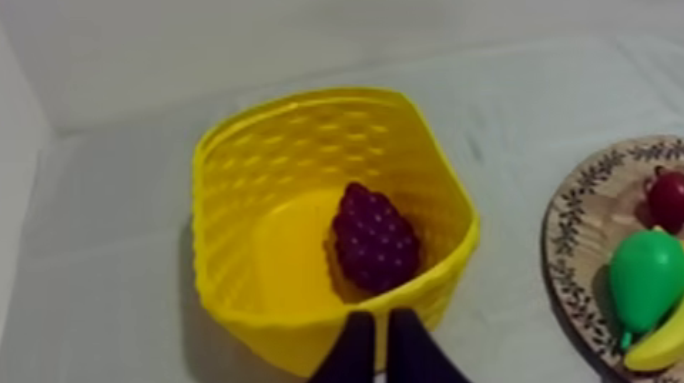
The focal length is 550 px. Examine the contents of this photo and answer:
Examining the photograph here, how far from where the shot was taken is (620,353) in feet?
1.207

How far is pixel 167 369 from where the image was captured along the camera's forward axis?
0.425m

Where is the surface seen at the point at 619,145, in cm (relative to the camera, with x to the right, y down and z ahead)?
(29.0, -5.1, 52.7)

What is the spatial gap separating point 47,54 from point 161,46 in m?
0.158

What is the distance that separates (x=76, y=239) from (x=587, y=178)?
1.758ft

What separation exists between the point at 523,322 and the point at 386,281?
11.6cm

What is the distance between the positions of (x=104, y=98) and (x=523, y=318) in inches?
22.88

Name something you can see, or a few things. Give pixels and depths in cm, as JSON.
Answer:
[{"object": "plain pale wall", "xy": [314, 17], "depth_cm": 66.1}, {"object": "small red fruit", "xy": [671, 198], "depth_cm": 43.0}, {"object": "banana", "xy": [679, 332], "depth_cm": 34.0}, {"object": "yellow basket", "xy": [224, 172], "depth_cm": 48.0}, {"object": "pear", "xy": [644, 275], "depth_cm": 36.3}]

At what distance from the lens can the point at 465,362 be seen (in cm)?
39.9

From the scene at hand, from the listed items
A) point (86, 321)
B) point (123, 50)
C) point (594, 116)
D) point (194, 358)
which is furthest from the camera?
point (123, 50)

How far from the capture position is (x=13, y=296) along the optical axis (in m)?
0.503

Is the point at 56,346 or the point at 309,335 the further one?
the point at 56,346

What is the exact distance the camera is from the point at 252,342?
347mm

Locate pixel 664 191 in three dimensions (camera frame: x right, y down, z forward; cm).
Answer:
(29.0, -0.3, 43.5)

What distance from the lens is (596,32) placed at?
708 millimetres

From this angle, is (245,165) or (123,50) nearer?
(245,165)

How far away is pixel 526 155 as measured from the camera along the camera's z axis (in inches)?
21.66

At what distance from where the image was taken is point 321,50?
69.0 centimetres
